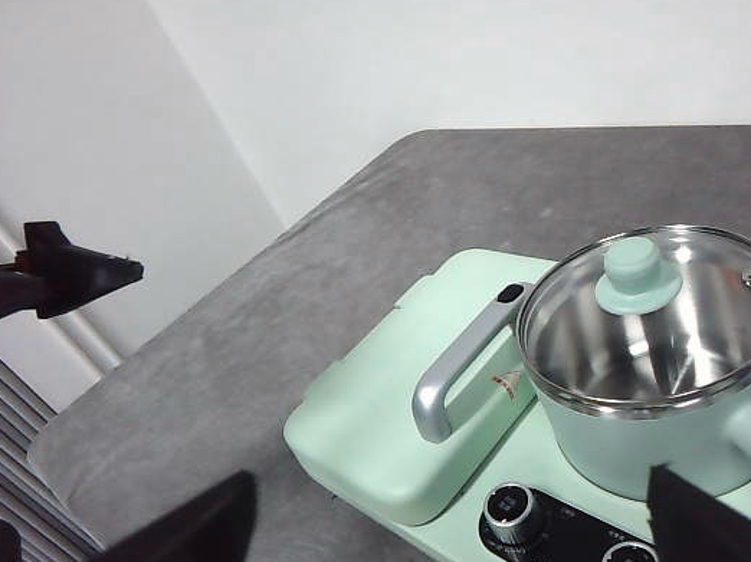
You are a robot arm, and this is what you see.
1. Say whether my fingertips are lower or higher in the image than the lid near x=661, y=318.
Lower
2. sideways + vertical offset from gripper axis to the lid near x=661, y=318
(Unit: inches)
Right by 4.6 inches, down by 2.0 inches
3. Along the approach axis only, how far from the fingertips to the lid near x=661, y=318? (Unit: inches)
~9.4 inches
